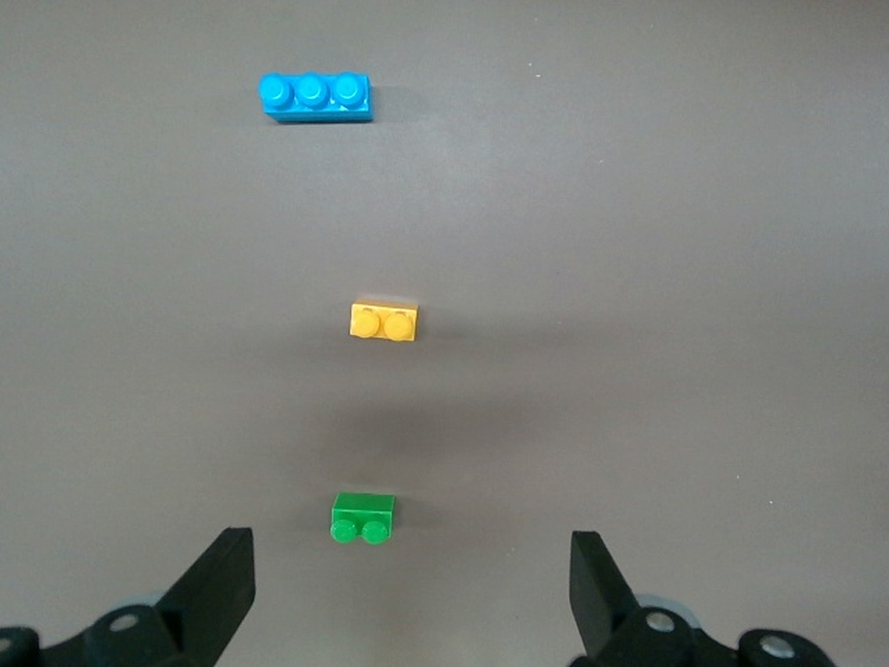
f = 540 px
1. To get the blue three-stud brick at pixel 295,97 straight ahead of the gripper, up or down in its camera view?
Up, in its own frame.
2. Is the green two-stud brick at pixel 363,514 less than 0.2 meters away from the gripper tips or not?
No
3. Gripper needs to face the yellow block. What's the shift across and up/down, in m?
0.053 meters left and 0.049 meters up to line up with the yellow block.
